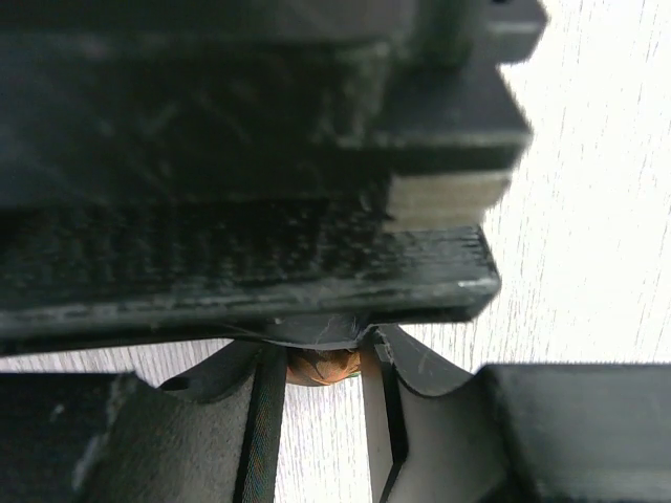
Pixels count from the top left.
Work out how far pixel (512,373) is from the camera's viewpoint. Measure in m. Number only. 0.035
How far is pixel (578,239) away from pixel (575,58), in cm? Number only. 6.9
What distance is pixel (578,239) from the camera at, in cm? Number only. 16.7
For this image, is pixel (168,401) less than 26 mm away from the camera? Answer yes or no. No
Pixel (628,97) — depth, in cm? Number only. 14.9
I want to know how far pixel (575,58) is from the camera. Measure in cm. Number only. 14.0
